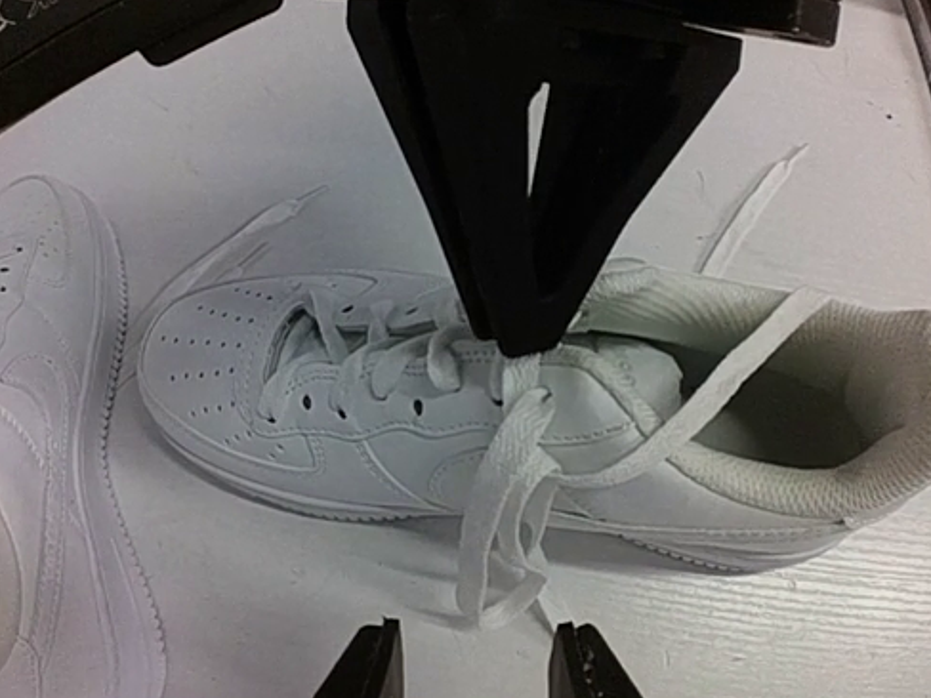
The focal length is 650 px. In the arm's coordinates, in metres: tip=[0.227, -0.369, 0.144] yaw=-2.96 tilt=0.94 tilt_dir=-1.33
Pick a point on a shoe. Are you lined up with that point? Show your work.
Shoe: pixel (31, 630)
Going straight down, the gripper lands at: (517, 643)
Offset right in the image ≈ -0.148 m
Offset up in the image ≈ -0.013 m
Image right, in the arm's axes = (cos(yaw), sin(yaw)) = (cos(-2.96), sin(-2.96)) = (-0.984, -0.181)
Image up, in the arm's axes = (-sin(yaw), cos(yaw)) = (0.181, -0.984)
Move = offset right × image right + offset up × image up = -0.148 × (-0.984, -0.181) + (-0.013) × (0.181, -0.984) = (0.143, 0.040) m
Target = tip + move = (0.227, -0.369) + (0.143, 0.040) = (0.370, -0.329) m
Distance to move = √(0.143² + 0.040²) = 0.148 m
Lined up (within 0.02 m)? 0.148 ≥ 0.02, so no
